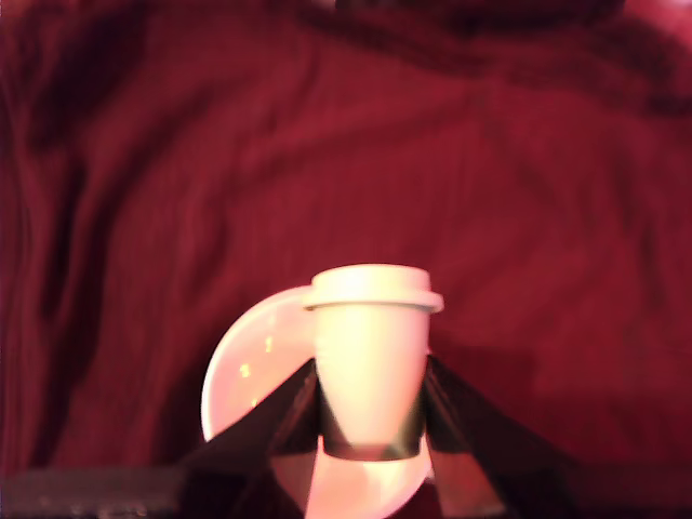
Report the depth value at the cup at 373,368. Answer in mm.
It's roughly 105 mm from the lens.
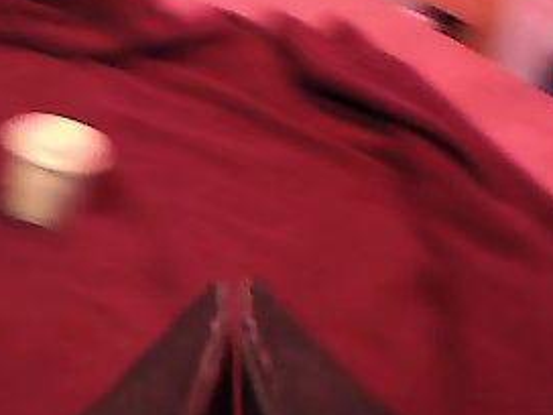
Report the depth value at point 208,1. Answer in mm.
It's roughly 682 mm from the lens.
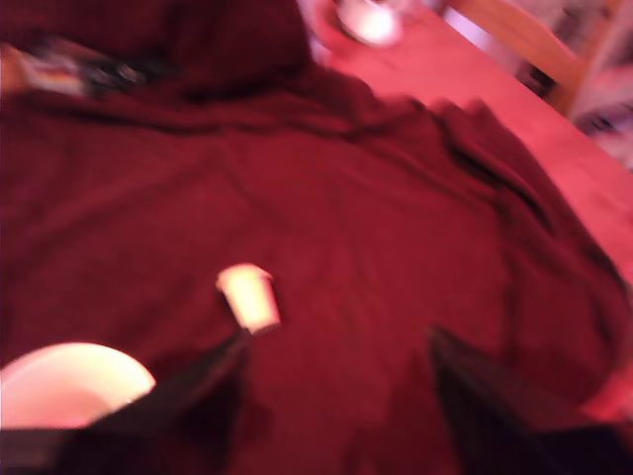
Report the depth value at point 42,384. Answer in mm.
It's roughly 233 mm from the lens.
